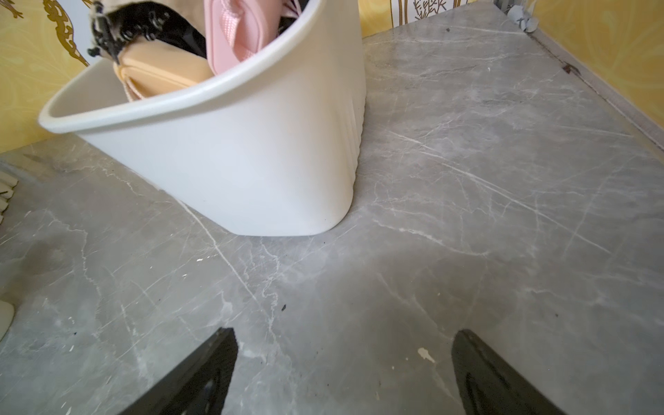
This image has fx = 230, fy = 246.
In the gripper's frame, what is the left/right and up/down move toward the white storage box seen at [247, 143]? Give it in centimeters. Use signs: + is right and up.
-4.6, 6.4

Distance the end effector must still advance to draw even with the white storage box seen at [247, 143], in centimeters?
5.2

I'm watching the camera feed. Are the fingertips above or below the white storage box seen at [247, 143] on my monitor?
below

